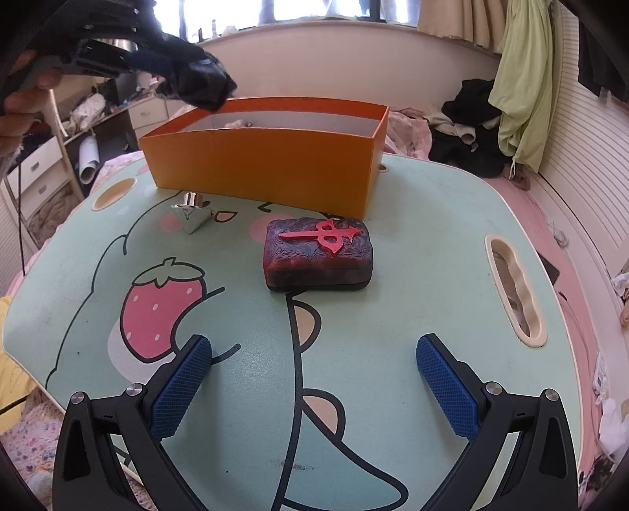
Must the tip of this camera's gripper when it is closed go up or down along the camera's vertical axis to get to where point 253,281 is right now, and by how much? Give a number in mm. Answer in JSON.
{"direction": "up", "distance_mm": 24}

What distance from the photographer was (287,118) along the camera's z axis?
10.43 inches

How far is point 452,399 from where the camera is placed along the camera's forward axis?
0.231ft

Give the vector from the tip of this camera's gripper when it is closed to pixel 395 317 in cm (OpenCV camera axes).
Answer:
(4.9, -0.4, 0.5)

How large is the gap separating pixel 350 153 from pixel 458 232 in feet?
0.39

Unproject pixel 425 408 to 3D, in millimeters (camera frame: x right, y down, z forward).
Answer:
(58, 74, 96)

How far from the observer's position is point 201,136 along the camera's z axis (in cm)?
17.3

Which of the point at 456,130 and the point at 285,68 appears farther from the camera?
the point at 285,68

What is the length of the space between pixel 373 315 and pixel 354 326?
0.01m

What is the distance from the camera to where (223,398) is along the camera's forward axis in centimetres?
10.3

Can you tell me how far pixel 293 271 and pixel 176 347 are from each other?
85 mm

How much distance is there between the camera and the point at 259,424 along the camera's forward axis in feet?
0.31

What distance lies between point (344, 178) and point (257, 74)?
1.55 metres

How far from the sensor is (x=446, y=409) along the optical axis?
0.241 feet

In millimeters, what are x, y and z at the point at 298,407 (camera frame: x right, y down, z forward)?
(-6, 70, 101)

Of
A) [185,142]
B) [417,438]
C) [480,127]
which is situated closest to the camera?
[417,438]

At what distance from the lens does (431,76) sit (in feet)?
3.09

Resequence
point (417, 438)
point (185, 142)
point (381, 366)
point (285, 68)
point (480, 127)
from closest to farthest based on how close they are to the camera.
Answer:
1. point (417, 438)
2. point (381, 366)
3. point (185, 142)
4. point (480, 127)
5. point (285, 68)

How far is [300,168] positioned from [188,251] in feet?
0.36

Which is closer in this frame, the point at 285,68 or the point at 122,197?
the point at 122,197

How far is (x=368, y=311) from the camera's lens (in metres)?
0.14

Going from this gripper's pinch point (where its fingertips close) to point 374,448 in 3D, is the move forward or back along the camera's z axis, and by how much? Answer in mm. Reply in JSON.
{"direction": "back", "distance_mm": 45}

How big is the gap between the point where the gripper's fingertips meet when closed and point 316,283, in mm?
27

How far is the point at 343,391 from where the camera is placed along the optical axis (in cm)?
10.7

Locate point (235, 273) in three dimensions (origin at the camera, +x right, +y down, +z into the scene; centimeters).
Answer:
(-5.2, 0.7, 15.9)

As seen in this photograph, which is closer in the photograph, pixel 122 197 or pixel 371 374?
pixel 371 374

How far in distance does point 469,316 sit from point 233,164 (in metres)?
0.22
